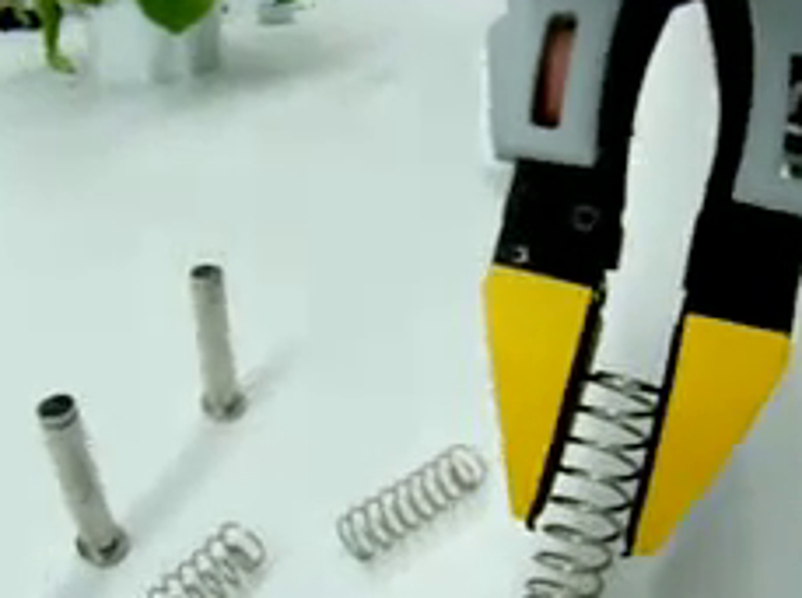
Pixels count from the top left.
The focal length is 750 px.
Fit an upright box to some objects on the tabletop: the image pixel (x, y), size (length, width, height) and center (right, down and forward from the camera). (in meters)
1. metal pin: [99, 536], [0.012, 0.010, 0.058], [-0.090, 0.056, 0.196] m

